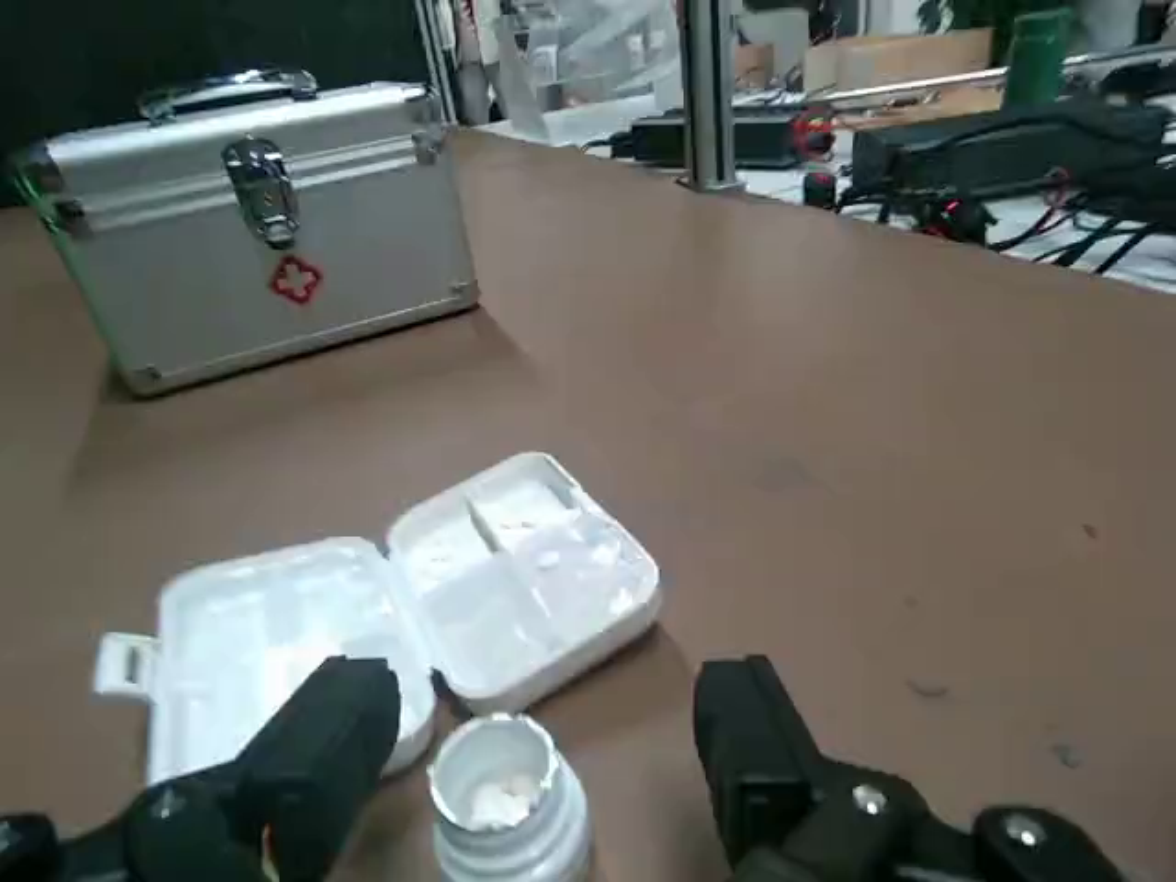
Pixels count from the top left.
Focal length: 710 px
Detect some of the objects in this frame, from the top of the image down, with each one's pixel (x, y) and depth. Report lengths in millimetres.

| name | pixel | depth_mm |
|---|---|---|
| green cylinder | [1039, 46] | 762 |
| cardboard box | [853, 61] | 1209 |
| black power supply | [765, 136] | 858 |
| black power supply | [1009, 151] | 617 |
| silver first aid case | [248, 219] | 445 |
| white pill box | [508, 583] | 242 |
| white plastic bottle | [508, 805] | 147 |

